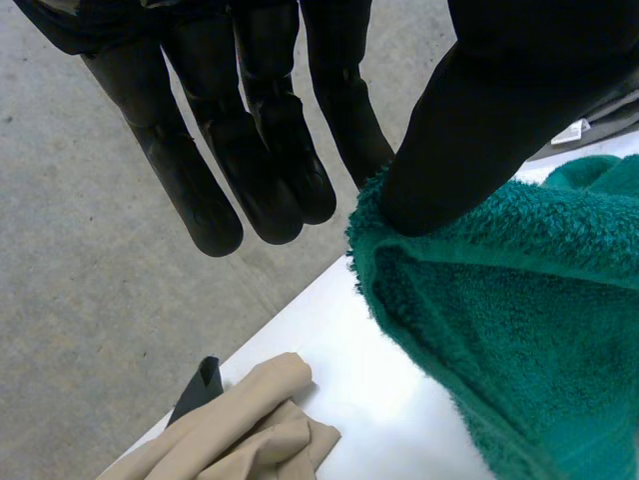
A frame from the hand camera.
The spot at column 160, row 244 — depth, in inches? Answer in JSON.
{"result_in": 25.2}
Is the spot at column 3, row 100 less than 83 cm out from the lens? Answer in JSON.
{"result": true}
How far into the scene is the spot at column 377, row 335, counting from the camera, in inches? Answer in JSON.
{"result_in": 18.1}
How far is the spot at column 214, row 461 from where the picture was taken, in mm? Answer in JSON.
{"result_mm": 344}
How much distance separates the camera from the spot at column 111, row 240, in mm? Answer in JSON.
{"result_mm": 608}
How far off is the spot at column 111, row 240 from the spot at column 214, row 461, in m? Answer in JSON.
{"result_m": 0.403}
